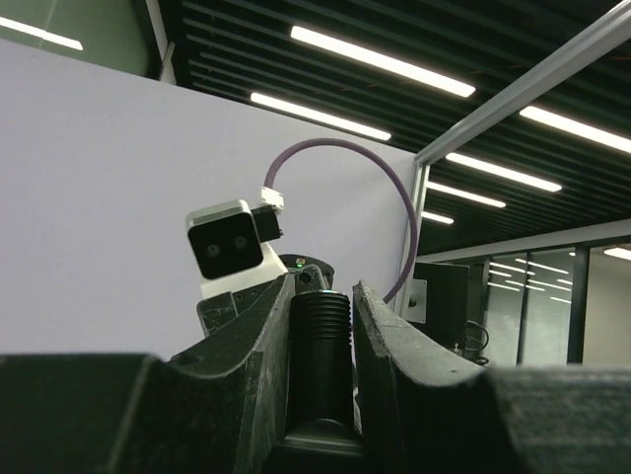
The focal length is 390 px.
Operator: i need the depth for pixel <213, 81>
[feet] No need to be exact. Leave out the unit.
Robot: 9
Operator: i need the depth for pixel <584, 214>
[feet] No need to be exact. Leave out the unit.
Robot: 13
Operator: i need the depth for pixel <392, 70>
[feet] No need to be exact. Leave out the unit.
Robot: 7
